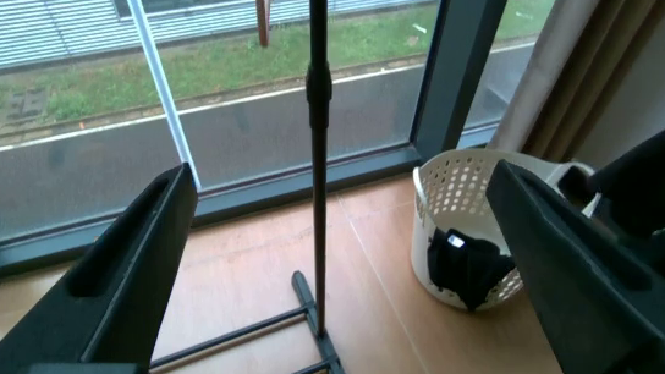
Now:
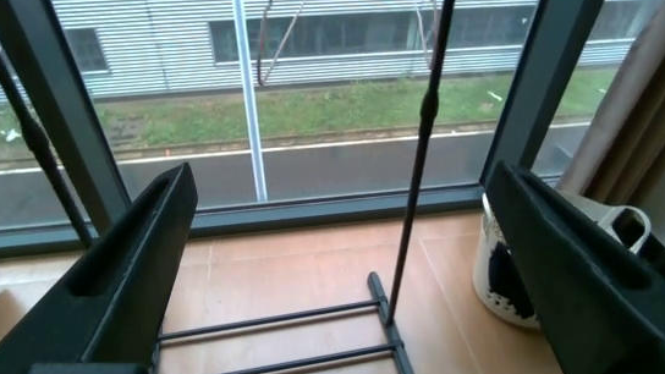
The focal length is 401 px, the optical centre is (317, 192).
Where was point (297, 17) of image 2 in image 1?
out of view
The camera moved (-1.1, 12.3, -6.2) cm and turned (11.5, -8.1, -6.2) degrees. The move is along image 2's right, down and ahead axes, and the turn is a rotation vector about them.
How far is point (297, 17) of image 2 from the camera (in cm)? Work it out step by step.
In image 1: out of view, so can't triangulate
Depth ≈ 91.7 cm
